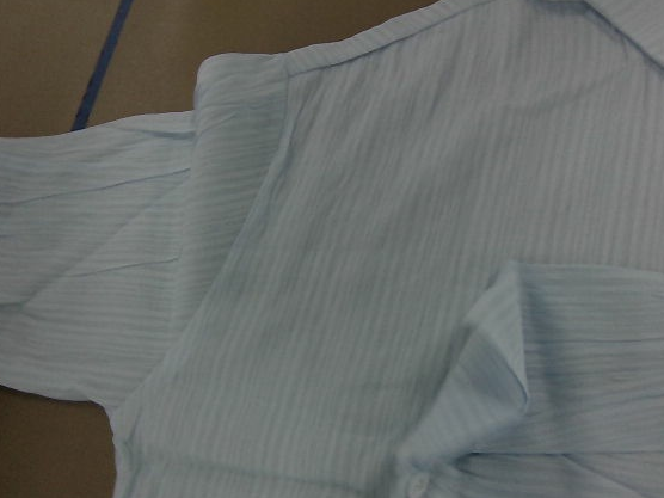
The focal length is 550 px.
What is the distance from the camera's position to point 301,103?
0.319 meters

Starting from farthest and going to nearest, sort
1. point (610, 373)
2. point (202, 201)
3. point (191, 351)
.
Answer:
point (202, 201)
point (191, 351)
point (610, 373)

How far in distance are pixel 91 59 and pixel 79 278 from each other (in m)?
0.155

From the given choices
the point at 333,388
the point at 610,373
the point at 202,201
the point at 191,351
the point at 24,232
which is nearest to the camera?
the point at 610,373

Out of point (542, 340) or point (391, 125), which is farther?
point (391, 125)

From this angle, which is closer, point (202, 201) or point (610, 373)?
point (610, 373)

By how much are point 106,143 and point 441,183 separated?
0.208 metres

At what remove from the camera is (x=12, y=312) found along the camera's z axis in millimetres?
325

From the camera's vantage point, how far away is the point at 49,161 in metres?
0.353

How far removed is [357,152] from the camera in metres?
0.301

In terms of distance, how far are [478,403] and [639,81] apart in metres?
0.177

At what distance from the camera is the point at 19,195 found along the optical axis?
35.1 centimetres

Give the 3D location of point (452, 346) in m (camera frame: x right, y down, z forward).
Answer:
(0.056, 0.046, 0.256)

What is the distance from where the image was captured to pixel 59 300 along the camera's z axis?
32.0 centimetres

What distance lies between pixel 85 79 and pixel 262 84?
0.426 ft

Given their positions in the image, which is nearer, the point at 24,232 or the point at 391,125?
the point at 391,125

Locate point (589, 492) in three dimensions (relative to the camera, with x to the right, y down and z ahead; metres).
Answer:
(0.106, 0.100, 0.223)

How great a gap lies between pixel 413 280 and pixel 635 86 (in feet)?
0.478

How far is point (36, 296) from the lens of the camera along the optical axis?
0.324 metres

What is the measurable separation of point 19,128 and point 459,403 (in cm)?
32.9

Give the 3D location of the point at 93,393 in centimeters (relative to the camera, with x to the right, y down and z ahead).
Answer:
(-12.8, 7.8, 29.6)

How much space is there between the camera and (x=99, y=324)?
308 mm

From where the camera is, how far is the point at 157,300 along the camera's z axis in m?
0.304
